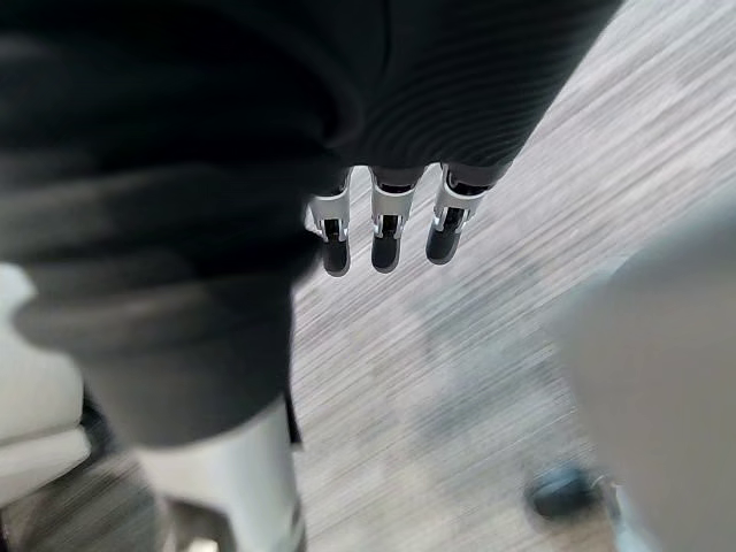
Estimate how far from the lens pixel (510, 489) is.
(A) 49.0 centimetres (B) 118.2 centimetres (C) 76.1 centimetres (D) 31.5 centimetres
(A) 49.0 centimetres
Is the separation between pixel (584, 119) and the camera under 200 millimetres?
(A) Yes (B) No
(B) No
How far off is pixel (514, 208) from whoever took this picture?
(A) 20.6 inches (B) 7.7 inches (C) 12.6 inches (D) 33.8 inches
(A) 20.6 inches
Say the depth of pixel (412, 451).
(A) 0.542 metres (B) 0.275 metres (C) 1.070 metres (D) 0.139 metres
(A) 0.542 metres
